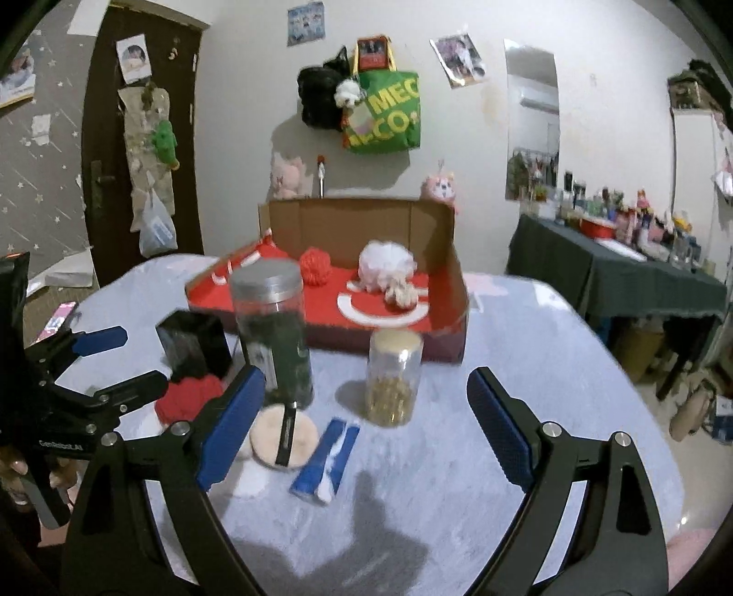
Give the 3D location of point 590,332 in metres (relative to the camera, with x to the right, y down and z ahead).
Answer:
(0.346, 0.061, 0.327)

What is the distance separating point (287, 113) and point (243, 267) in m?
1.381

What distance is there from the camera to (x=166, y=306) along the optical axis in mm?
401

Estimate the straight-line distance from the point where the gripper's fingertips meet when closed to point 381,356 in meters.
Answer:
0.069

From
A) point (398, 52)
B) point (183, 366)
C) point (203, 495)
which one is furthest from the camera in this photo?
point (398, 52)

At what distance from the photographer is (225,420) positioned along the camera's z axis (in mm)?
76

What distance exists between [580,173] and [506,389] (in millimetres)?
1456

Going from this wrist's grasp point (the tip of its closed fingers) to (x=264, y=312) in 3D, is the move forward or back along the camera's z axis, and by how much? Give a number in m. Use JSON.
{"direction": "forward", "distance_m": 0.061}

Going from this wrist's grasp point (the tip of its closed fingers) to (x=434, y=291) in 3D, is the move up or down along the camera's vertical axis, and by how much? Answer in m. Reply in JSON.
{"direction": "up", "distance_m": 0.038}

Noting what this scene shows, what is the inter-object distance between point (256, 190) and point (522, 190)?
55.05 inches

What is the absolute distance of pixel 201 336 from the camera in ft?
0.773

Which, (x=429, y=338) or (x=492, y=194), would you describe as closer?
(x=429, y=338)

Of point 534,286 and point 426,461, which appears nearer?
point 426,461

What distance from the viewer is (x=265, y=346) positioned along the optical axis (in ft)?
0.650

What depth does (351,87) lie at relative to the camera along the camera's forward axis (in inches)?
36.71

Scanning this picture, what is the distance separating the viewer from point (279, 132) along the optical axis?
126.0 centimetres

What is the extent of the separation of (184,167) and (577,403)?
1885 mm

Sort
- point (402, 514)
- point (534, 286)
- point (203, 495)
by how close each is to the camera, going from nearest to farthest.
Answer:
point (203, 495)
point (402, 514)
point (534, 286)

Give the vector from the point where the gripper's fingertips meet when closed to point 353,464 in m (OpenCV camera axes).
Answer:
(-0.009, 0.093, 0.056)

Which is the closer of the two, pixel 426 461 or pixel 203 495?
pixel 203 495

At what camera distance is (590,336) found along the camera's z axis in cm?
31.9

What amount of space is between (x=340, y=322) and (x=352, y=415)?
0.507 ft

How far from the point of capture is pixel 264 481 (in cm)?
16.5

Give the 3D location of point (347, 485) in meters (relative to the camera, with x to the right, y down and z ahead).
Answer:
(-0.012, 0.137, 0.168)

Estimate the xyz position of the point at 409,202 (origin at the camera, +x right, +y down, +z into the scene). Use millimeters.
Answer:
(79, -157, 476)

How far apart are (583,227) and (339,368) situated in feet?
3.858

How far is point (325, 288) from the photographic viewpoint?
0.465 meters
